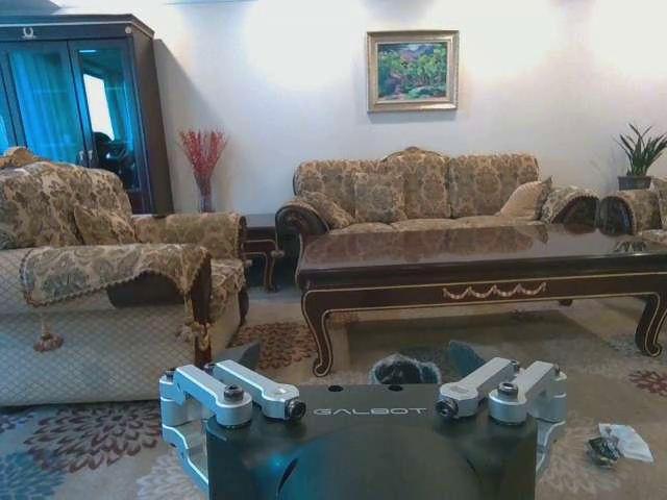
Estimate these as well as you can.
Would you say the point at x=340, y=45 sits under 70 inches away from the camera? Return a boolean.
false
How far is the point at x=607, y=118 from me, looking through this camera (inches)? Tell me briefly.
The range from the camera to the point at x=607, y=118 is 145.9 inches.
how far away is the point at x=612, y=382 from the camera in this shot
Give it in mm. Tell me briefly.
The distance from the camera to the point at x=612, y=382 is 1708 millimetres.
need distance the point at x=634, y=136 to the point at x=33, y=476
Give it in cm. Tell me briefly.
Taking depth into account, the point at x=634, y=136 and the point at x=33, y=476 are 479.0 centimetres apart.
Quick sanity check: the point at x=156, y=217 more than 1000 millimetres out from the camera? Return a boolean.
true
